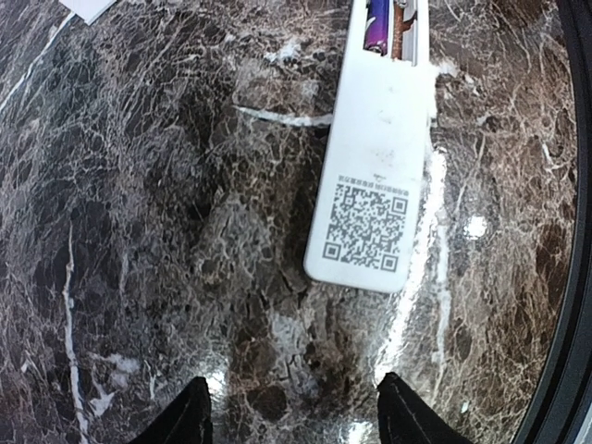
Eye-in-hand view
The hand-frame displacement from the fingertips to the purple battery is 1.4 inches to the right, 4.7 inches up and 3.1 inches forward.
